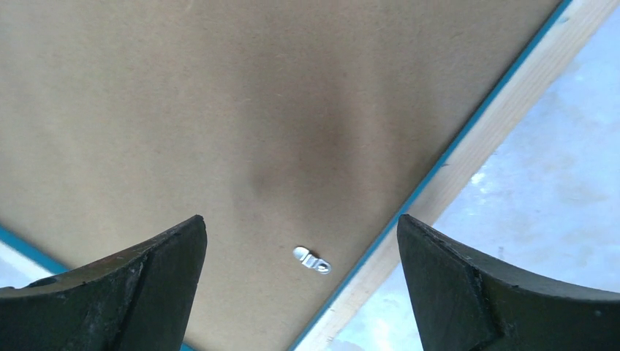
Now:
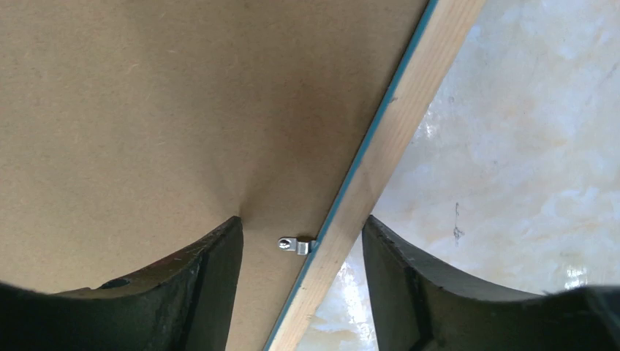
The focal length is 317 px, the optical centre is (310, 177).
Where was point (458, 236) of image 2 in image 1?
hidden
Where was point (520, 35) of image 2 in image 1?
[557, 102]
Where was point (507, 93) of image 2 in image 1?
[547, 150]
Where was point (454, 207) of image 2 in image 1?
[498, 250]
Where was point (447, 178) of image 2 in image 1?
[492, 222]
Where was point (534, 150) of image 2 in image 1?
[576, 202]
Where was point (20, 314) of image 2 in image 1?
on the gripper
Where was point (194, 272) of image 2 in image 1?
on the gripper
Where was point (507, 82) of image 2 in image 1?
[547, 141]
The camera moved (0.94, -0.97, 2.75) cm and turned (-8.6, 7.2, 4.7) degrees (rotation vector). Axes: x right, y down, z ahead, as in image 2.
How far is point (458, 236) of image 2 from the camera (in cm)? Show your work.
Match in image 1: hidden, so can't triangulate
Estimated depth ~ 16.4 cm
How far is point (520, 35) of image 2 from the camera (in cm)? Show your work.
Match in image 1: (557, 102)
Lens distortion: small
Without the rotation = (557, 102) rotated by (8.6, -7.2, -4.7) degrees = (500, 40)
Parallax in x = 500 - 520 = -20 px
Pixels from centre = 500 - 310 = 190 px
Depth = (focal length * move right - pixels from centre * move ahead) / parallax = (317 * 0.94 - 190 * 2.75) / (-20) = (297.98 - 522.5) / (-20) = -224.52 / (-20) = 11.2 cm
